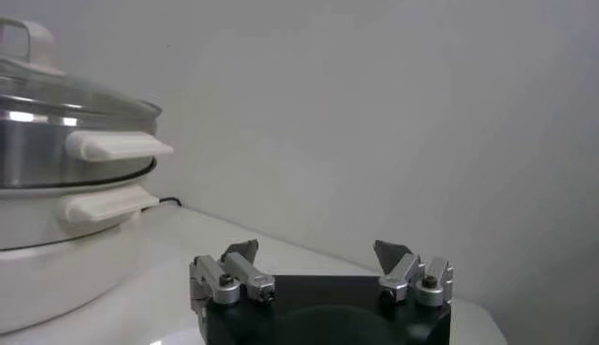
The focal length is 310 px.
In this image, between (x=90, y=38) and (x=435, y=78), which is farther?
(x=90, y=38)

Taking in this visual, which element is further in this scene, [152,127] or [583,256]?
[583,256]

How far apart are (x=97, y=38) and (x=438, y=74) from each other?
71.4 cm

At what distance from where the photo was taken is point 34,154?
245 mm

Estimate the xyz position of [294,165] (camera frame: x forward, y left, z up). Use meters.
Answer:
(0.597, 0.017, 0.016)

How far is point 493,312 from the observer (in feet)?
1.756

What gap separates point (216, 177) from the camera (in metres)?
0.644

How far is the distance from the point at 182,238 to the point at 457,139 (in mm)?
502

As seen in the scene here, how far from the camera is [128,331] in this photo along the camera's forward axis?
0.324 m

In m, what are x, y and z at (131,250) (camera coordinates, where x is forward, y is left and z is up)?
(0.385, 0.217, -0.097)

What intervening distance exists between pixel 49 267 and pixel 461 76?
0.591 m

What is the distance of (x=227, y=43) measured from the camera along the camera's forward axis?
0.602 metres

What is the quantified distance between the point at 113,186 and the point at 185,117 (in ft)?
1.204

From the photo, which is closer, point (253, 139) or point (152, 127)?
point (152, 127)

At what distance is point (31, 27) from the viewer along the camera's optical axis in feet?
0.989

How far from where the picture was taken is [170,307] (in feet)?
1.218

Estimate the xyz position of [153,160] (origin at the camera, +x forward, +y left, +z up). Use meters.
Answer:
(0.386, 0.190, 0.016)

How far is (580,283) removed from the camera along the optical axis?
0.493m

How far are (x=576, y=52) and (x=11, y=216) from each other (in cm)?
70.7

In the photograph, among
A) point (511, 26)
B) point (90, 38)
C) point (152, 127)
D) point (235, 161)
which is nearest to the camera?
point (152, 127)

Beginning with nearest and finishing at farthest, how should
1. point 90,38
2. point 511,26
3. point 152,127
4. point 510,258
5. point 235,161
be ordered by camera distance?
point 152,127, point 511,26, point 510,258, point 235,161, point 90,38

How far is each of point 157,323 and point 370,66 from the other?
0.493 meters

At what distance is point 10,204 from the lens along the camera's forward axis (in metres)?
0.248
